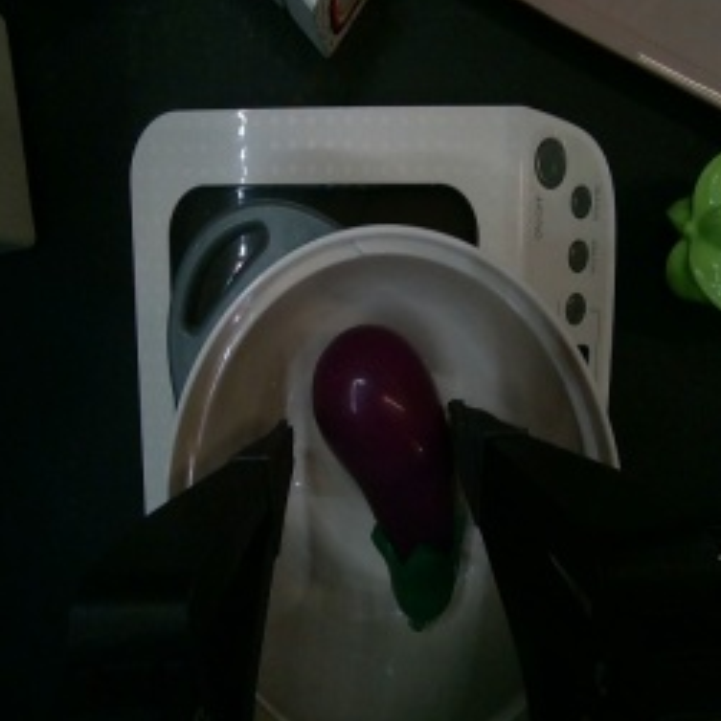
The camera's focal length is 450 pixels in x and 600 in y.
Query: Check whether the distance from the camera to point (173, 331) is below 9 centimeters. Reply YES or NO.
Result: NO
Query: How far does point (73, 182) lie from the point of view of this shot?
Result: 19.2 centimeters
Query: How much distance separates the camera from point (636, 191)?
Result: 17.5 centimeters
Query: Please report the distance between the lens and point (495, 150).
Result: 16.0 centimeters
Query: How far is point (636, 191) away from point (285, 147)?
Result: 13.6 centimeters
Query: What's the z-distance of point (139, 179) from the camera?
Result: 15.9 centimeters
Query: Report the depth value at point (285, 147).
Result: 15.9 centimeters
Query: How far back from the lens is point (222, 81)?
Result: 18.2 centimeters
